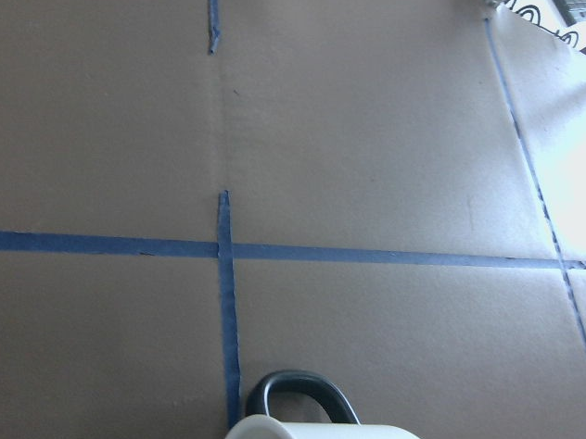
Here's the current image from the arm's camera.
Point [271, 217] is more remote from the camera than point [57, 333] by 81 millimetres.
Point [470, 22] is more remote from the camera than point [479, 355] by 184 millimetres.
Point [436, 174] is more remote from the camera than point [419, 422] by 100 millimetres.
